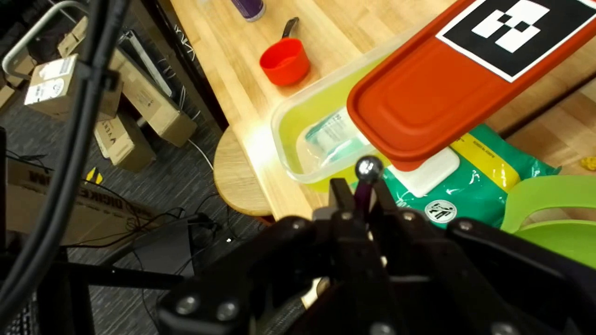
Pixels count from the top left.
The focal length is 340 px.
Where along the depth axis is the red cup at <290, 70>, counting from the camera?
~512 millimeters
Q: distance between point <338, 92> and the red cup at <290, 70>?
~135 millimeters
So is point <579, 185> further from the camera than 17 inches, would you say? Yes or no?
no
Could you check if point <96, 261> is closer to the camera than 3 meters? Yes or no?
yes
